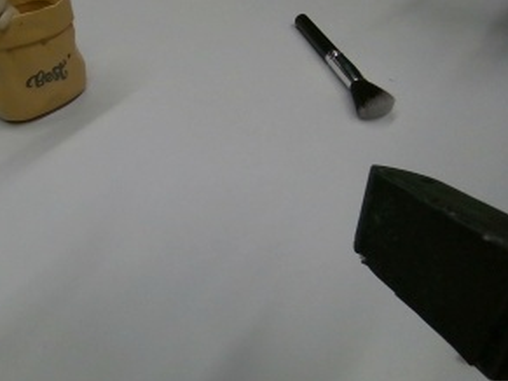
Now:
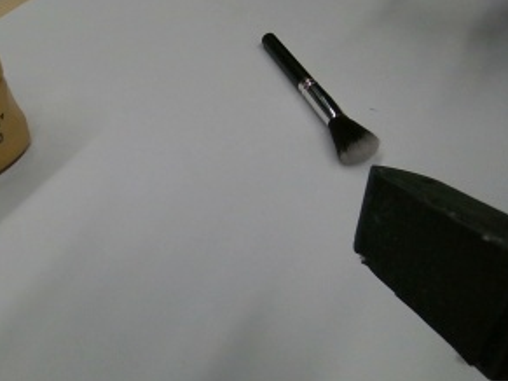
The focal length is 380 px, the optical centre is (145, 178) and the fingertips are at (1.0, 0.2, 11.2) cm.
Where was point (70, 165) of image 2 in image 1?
[120, 106]
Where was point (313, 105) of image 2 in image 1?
[337, 72]
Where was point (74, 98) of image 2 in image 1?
[123, 57]
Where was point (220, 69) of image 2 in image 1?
[256, 41]
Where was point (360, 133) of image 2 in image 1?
[377, 92]
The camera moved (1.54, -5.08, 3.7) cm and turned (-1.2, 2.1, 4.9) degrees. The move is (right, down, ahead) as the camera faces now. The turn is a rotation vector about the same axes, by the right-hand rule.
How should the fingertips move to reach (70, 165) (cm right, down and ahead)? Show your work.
Match in image 1: (120, 106)
Lens distortion: small
With the camera's turn undone = (120, 106) rotated by (1.2, -2.1, -4.9) degrees = (99, 100)
Disparity in y = 100 - 165 = -65 px
Pixels from centre = 100 - 178 = -78 px
Depth = (focal length × move down - pixels from centre × move ahead) / disparity = (380 × (-5.08) - (-78) × 3.7) / (-65) = (-1930.4 - (-288.6)) / (-65) = -1641.8 / (-65) = 25.3 cm
Right of the camera = (x - centre x) × depth / focal length = (70 - 145) × 25.3 / 380 = -5.0 cm
Down from the camera = (y - centre y) × depth / focal length = (165 - 178) × 25.3 / 380 = -0.9 cm
From the fingertips = (right, down, depth) - fingertips = (-5.0, -0.9, 25.3) - (1.0, 0.2, 11.2) = (-6.0, -1.1, 14.1) cm
If I closed now, would that point be between the fingertips? no
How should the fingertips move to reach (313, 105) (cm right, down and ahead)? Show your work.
Match in image 1: (337, 72)
Lens distortion: small
With the camera's turn undone = (337, 72) rotated by (1.2, -2.1, -4.9) degrees = (311, 50)
Disparity in y = 50 - 105 = -55 px
Pixels from centre = 50 - 178 = -128 px
Depth = (focal length × move down - pixels from centre × move ahead) / disparity = (380 × (-5.08) - (-128) × 3.7) / (-55) = (-1930.4 - (-473.6)) / (-55) = -1456.8 / (-55) = 26.5 cm
Right of the camera = (x - centre x) × depth / focal length = (313 - 145) × 26.5 / 380 = 11.7 cm
Down from the camera = (y - centre y) × depth / focal length = (105 - 178) × 26.5 / 380 = -5.1 cm
From the fingertips = (right, down, depth) - fingertips = (11.7, -5.1, 26.5) - (1.0, 0.2, 11.2) = (10.7, -5.3, 15.3) cm
If I closed now, would that point be between the fingertips? no
